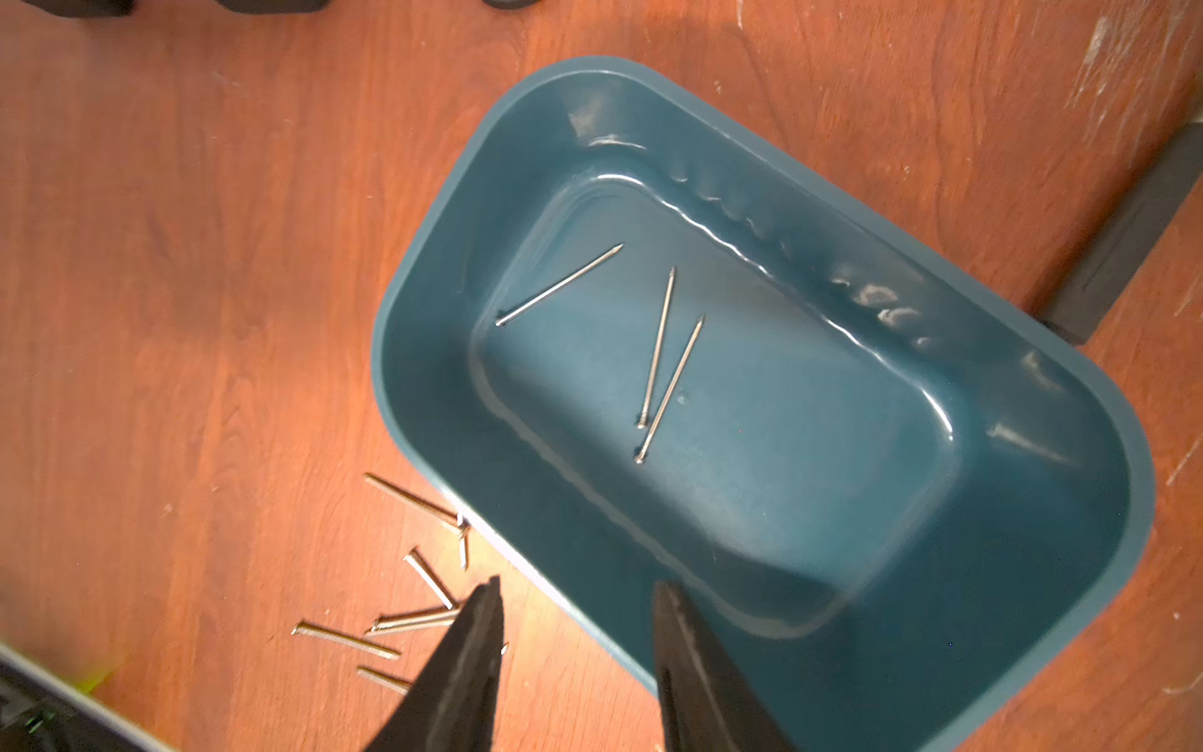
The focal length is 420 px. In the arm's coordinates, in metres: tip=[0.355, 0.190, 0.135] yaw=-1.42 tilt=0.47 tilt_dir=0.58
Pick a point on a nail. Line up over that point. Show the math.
Nail: at (616, 249)
Going straight down, the gripper lands at: (639, 472)
Offset right in the picture ≈ -0.012 m
Offset up in the picture ≈ 0.103 m
Picture right, in the arm's axes = (cos(yaw), sin(yaw)) = (cos(-1.42), sin(-1.42)) = (0.150, -0.989)
Picture up, in the arm's axes = (-sin(yaw), cos(yaw)) = (0.989, 0.150)
Move = offset right · picture right + offset up · picture up = -0.012 · (0.150, -0.989) + 0.103 · (0.989, 0.150) = (0.100, 0.027) m
Target = tip + move = (0.355, 0.190) + (0.100, 0.027) = (0.455, 0.217) m
Length of the move = √(0.100² + 0.027²) = 0.104 m
Lined up already (within 0.02 m)? 0.104 ≥ 0.02, so no
